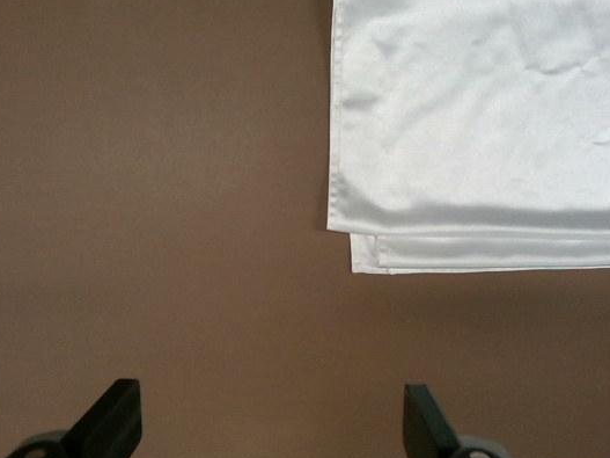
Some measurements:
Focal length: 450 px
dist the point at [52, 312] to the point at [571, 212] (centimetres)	66
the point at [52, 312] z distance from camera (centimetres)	58
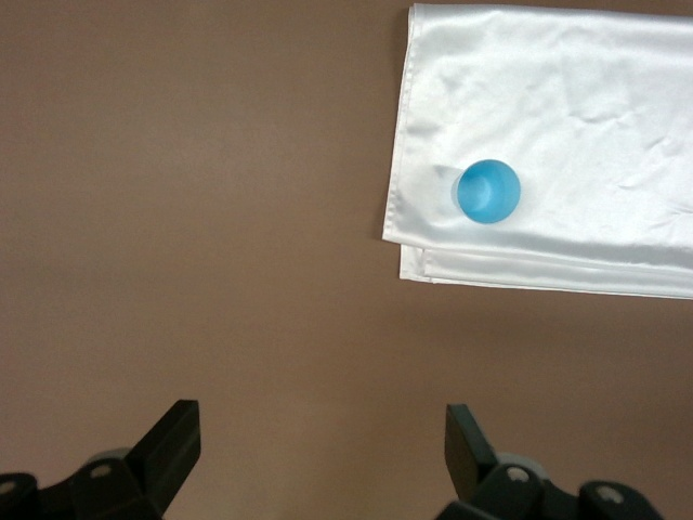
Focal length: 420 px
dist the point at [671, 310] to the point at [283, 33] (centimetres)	66
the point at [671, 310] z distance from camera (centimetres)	59
